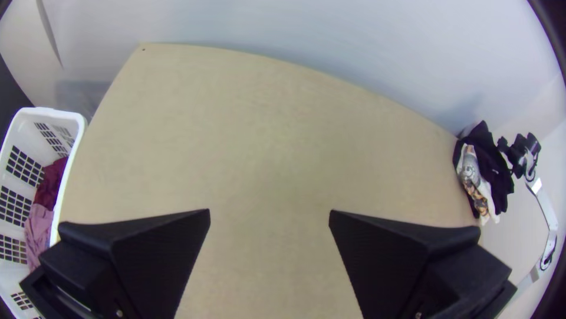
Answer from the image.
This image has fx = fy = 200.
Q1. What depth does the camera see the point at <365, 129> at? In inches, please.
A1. 15.8 inches

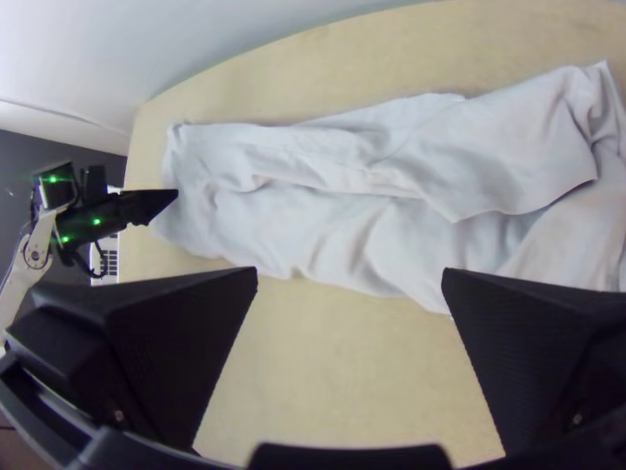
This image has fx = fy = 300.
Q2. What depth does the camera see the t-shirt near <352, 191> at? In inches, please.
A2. 10.2 inches

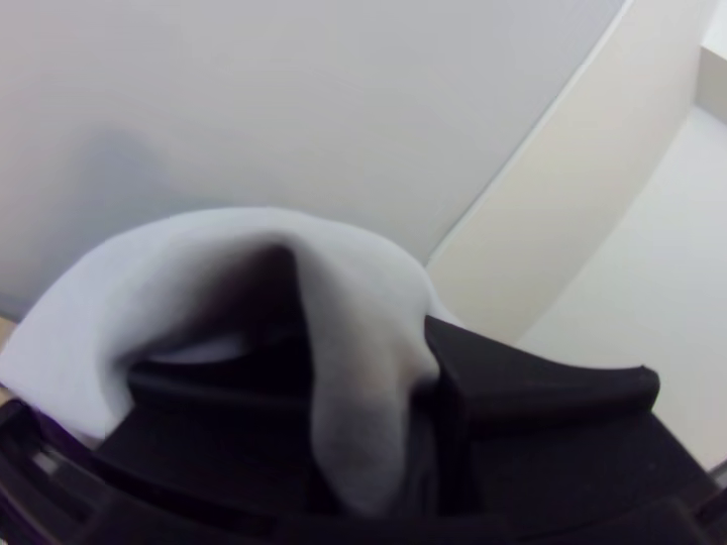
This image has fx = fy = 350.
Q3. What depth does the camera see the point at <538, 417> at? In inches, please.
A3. 1.5 inches

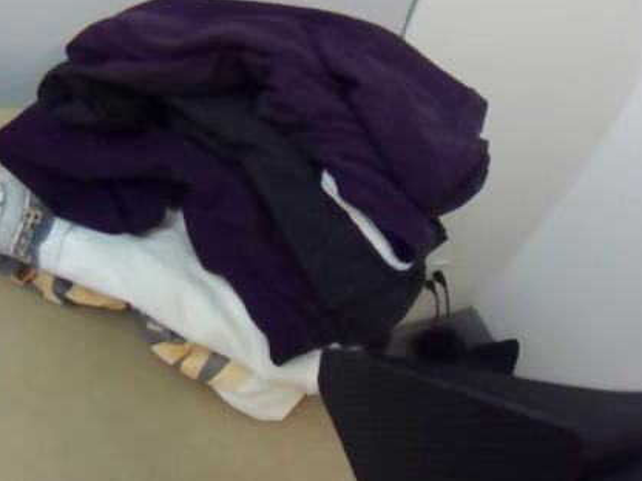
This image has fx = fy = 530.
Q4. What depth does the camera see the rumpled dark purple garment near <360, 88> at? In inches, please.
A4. 10.9 inches

